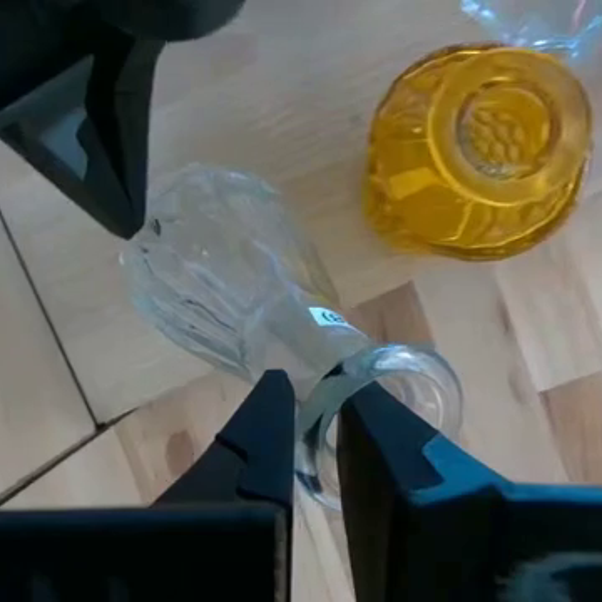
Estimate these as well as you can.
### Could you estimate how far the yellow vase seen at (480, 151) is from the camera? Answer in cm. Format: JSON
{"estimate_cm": 15.8}

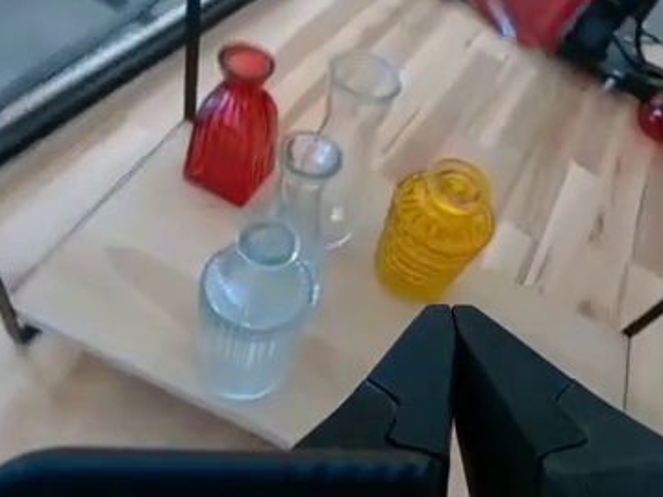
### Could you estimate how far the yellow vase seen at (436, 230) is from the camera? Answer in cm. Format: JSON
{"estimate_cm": 38.9}

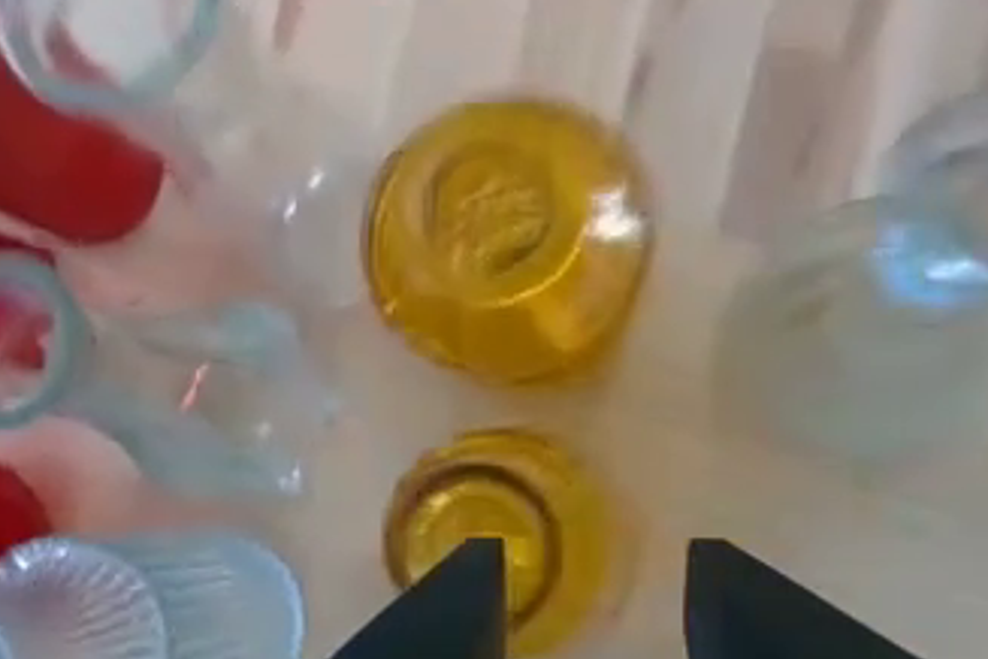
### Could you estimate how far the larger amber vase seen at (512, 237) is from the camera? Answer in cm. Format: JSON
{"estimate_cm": 21.8}

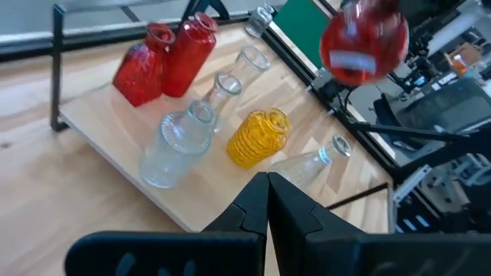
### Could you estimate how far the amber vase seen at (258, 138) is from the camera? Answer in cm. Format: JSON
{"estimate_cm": 35.6}

